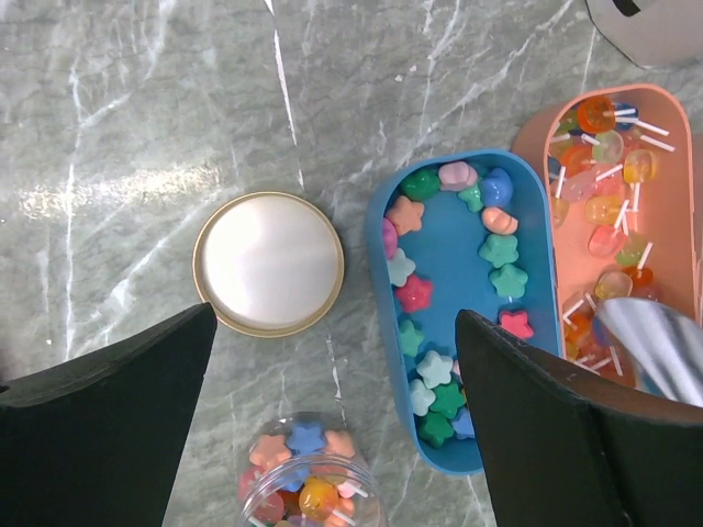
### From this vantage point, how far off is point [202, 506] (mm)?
272

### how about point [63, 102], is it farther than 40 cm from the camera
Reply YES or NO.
NO

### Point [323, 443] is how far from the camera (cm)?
26.3

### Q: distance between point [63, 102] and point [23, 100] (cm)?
1.8

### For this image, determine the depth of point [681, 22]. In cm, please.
24.1

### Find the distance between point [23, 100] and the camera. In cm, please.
21.9

